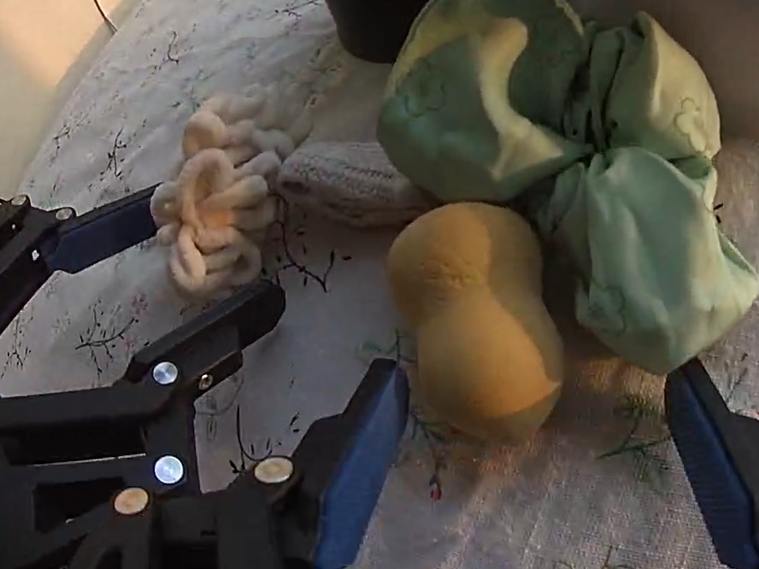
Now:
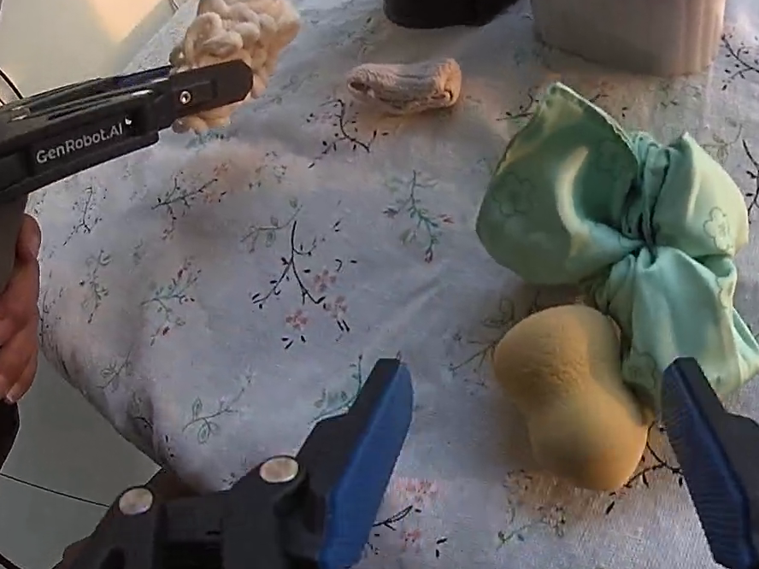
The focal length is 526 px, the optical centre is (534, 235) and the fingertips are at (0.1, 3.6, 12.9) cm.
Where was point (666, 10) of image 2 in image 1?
out of view
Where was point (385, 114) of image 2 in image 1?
[342, 226]
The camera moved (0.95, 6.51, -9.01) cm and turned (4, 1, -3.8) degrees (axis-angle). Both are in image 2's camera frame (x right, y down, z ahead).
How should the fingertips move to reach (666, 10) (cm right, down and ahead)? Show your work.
In image 1: out of view, so can't triangulate
Estimated depth ≈ 22.2 cm
Right of the camera ≈ 6.1 cm
Down from the camera ≈ -10.4 cm
From the fingertips = (right, down, depth) − fingertips = (6.1, -10.4, 22.2) − (0.1, 3.6, 12.9) = (6.0, -14.0, 9.3) cm
Would the fingertips close on that exact spot? no
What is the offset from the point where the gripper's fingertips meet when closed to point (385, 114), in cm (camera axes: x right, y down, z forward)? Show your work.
In image 1: (342, 226)
Lens distortion: small
With the camera's turn undone = (342, 226) rotated by (-4, -1, 3.8) degrees = (331, 250)
Disparity in y = 250 − 114 = 136 px
Pixels from centre = 250 − 235 = 15 px
Depth = (focal length × move down − pixels from centre × move ahead) / disparity = (526 × 6.51 − 15 × (-9.01)) / 136 = (3424.26 − (-135.15)) / 136 = 3559.41 / 136 = 26.2 cm
Right of the camera ≈ -7.8 cm
Down from the camera ≈ -6.3 cm
From the fingertips = (right, down, depth) − fingertips = (-7.8, -6.3, 26.2) − (0.1, 3.6, 12.9) = (-7.9, -9.9, 13.3) cm
Would the fingertips close on that exact spot? no
